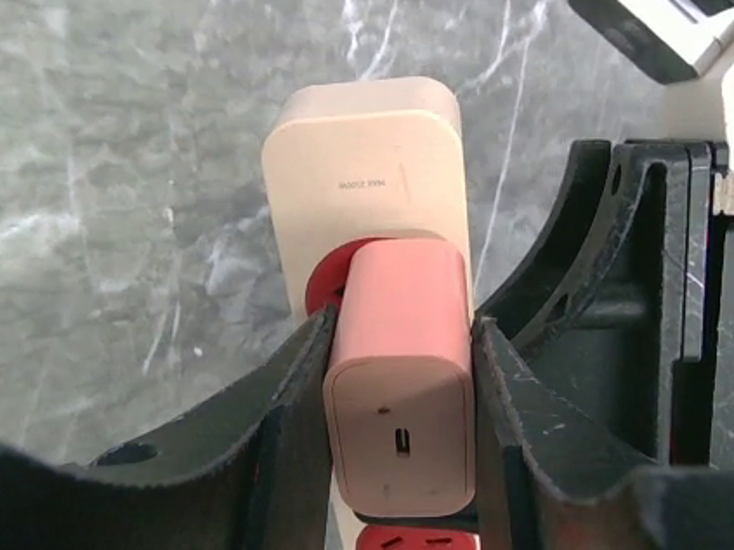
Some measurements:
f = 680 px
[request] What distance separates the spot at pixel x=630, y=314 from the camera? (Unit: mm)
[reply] 155 mm
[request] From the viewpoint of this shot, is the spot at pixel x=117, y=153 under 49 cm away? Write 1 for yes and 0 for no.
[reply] 1
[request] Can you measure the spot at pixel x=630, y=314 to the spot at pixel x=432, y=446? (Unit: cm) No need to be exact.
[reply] 6 cm
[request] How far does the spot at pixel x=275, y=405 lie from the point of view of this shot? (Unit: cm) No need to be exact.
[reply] 10 cm
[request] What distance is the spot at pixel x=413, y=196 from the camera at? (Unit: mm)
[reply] 150 mm
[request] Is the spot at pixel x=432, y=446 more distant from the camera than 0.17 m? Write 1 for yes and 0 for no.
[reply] 0
